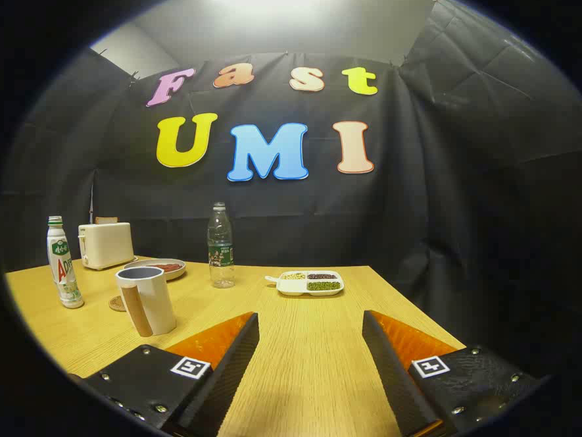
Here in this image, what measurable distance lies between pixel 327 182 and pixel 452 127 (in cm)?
64.3

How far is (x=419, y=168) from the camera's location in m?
0.816

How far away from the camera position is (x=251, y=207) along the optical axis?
884 mm

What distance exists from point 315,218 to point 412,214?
42.6 cm

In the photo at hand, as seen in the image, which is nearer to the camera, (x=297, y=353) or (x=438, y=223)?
(x=297, y=353)

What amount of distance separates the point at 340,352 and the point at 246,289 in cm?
29.8

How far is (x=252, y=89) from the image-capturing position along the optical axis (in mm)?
912

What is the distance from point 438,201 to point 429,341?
33.67 inches

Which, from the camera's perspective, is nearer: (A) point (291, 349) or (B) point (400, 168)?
(A) point (291, 349)

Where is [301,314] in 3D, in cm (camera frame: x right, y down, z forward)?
(1.4, 18.6, 33.3)

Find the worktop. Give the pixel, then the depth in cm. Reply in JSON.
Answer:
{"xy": [309, 353], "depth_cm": 21.3}

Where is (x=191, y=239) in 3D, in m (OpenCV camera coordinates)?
(-0.430, 0.099, 0.857)

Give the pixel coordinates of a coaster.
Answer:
(117,305)

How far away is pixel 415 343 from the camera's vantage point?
84mm

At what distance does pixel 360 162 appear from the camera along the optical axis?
2.938 feet

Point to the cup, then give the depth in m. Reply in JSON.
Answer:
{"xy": [145, 299], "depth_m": 0.220}

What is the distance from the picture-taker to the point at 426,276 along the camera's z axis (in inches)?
30.65

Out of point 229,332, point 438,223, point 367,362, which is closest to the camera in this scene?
point 229,332

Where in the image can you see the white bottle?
(64,264)

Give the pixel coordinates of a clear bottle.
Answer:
(221, 247)

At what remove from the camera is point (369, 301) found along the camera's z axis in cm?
37.0

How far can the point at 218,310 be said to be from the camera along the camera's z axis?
344 millimetres
